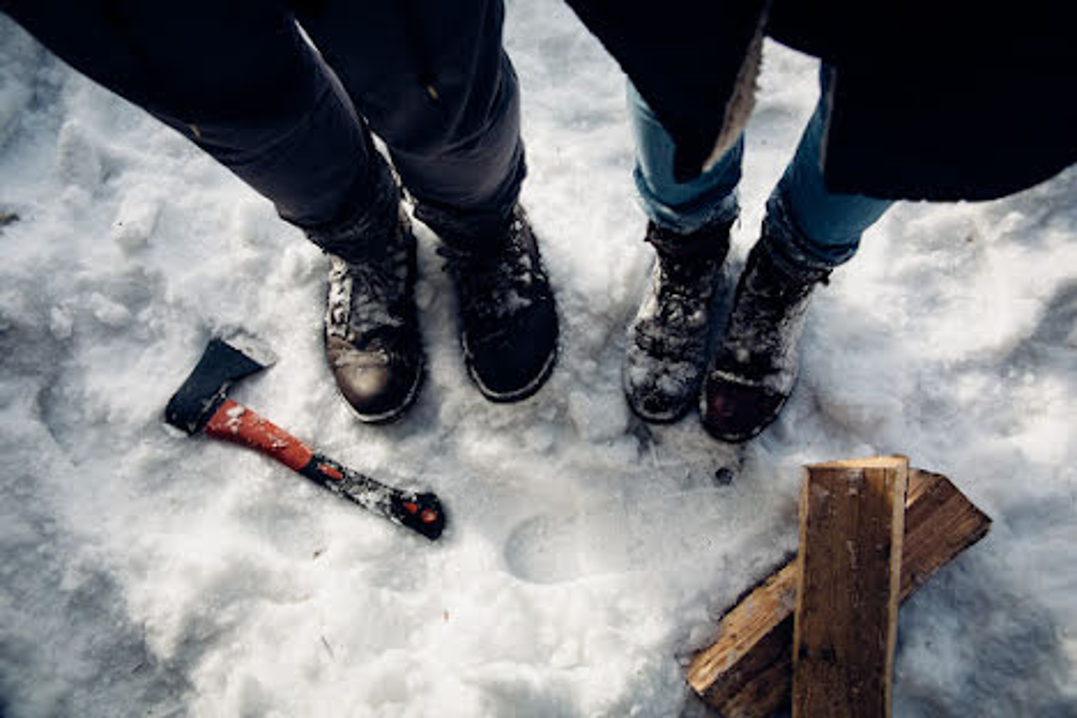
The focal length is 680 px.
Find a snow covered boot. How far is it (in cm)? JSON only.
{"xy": [758, 346], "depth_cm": 70.1}
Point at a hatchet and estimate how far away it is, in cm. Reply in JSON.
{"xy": [281, 445], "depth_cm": 76.9}
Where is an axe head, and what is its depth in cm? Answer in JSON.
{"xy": [212, 383], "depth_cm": 82.6}
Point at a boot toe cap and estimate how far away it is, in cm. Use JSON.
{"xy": [376, 383], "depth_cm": 78.4}
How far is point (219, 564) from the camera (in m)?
0.72
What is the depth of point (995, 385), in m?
0.72
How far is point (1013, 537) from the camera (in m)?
0.65
